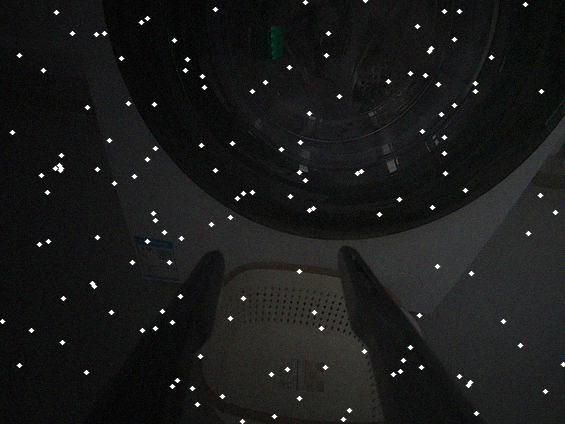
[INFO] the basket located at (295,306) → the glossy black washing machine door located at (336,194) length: 23.7cm
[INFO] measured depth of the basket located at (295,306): 51.1cm
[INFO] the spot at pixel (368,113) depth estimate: 35.9cm
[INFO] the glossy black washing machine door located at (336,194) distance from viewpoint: 37.9cm
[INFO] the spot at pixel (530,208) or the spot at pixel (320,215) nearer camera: the spot at pixel (320,215)
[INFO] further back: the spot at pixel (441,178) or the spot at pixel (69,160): the spot at pixel (69,160)
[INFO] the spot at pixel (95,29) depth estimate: 30.7cm
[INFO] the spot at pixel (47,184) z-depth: 73.6cm
